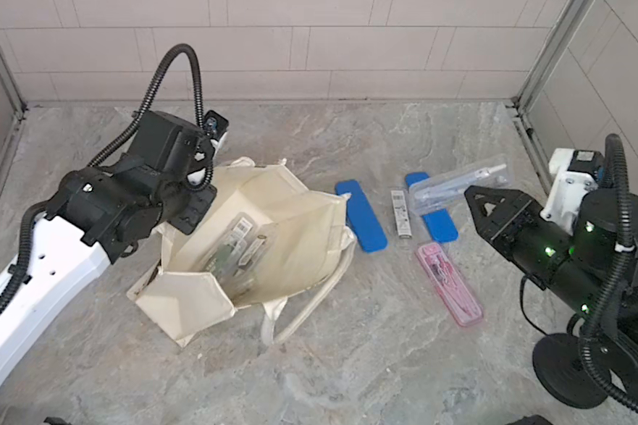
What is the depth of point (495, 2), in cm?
106.1
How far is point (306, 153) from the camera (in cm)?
112.4
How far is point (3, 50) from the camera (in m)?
1.124
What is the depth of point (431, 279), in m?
0.931
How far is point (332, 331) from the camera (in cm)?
88.1
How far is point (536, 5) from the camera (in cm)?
105.8
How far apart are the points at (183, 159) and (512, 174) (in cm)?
80.4
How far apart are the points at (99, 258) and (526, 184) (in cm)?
90.6
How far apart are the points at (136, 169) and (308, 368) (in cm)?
49.8
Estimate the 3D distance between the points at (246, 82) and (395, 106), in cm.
34.2
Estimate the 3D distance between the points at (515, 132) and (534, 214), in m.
0.715
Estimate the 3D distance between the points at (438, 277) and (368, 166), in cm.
27.0
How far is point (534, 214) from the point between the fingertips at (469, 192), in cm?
10.9
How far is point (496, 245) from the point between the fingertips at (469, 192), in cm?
11.3
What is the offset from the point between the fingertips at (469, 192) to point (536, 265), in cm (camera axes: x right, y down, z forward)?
2.3, 6.3, -10.9
